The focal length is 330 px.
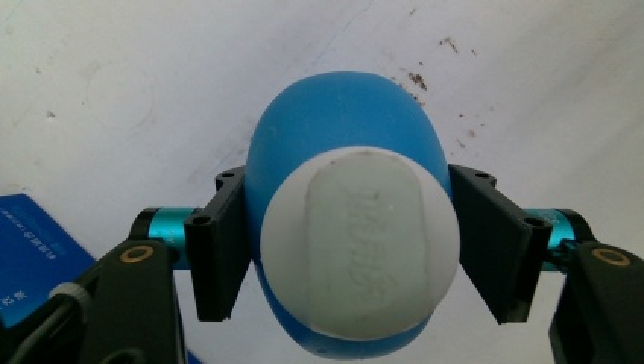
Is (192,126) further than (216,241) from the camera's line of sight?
Yes

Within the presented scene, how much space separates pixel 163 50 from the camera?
235 mm

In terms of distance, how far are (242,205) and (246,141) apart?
154 millimetres

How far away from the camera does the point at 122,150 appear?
0.794 feet

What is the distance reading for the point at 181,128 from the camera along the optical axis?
24.0 centimetres

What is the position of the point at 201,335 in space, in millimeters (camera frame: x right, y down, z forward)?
(-94, 120, 255)

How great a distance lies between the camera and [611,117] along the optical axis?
0.770 feet

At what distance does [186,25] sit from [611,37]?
29.9 cm

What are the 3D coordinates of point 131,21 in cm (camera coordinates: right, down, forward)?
(-13.6, -11.4, 23.3)

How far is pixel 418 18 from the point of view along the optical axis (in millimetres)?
231

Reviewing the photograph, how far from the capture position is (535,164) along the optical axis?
23.9 cm

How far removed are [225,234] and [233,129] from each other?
17.1 centimetres

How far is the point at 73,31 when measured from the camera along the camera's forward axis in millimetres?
234

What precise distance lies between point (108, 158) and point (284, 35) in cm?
15.8

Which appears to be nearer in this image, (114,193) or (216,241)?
(216,241)

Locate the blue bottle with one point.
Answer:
[342, 152]

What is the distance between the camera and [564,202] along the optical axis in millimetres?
241
